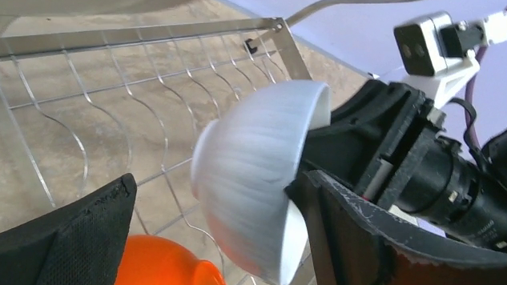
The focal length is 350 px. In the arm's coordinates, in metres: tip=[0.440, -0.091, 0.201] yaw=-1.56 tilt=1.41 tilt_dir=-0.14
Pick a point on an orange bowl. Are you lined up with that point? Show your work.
Orange bowl: pixel (170, 281)
Where the gripper would land if it went straight down: (66, 239)
Offset right in the image ≈ 0.026 m
Offset up in the image ≈ -0.034 m
Image right, in the arm's axes = (cos(yaw), sin(yaw)) = (cos(-1.56), sin(-1.56)) = (0.011, -1.000)
Image up, in the arm's axes = (-sin(yaw), cos(yaw)) = (1.000, 0.011)
Move = offset right × image right + offset up × image up = 0.026 × (0.011, -1.000) + (-0.034) × (1.000, 0.011) = (-0.034, -0.026) m
Target = tip + move = (0.440, -0.091) + (-0.034, -0.026) = (0.406, -0.117) m
Distance to move = √((-0.034)² + (-0.026)²) = 0.043 m
Lined up (within 0.02 m)? 0.043 ≥ 0.02, so no
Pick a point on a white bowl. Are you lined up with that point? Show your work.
White bowl: pixel (250, 143)
Where the gripper would land if it went straight down: (66, 239)
Offset right in the image ≈ 0.012 m
Offset up in the image ≈ 0.020 m
Image right, in the arm's axes = (cos(yaw), sin(yaw)) = (cos(-1.56), sin(-1.56)) = (0.011, -1.000)
Image up, in the arm's axes = (-sin(yaw), cos(yaw)) = (1.000, 0.011)
Move = offset right × image right + offset up × image up = 0.012 × (0.011, -1.000) + 0.020 × (1.000, 0.011) = (0.020, -0.012) m
Target = tip + move = (0.440, -0.091) + (0.020, -0.012) = (0.460, -0.103) m
Distance to move = √(0.020² + (-0.012)²) = 0.023 m
Lined up (within 0.02 m)? 0.023 ≥ 0.02, so no
